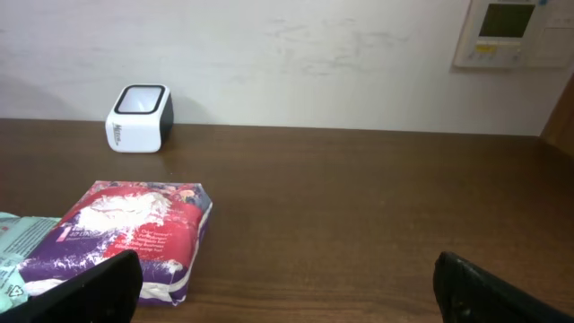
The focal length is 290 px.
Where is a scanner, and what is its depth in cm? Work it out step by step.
Pixel: (139, 117)
Endpoints: (106, 118), (173, 118)
Apparent span = 173 - 106 = 67 px
Physical span ≈ 11.3 cm
Distance from the camera = focal length · physical span / apparent span = 290 · 11.3 / 67 = 48.9 cm
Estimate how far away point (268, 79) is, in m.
0.585
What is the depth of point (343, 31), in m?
0.541
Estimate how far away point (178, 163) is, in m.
0.480
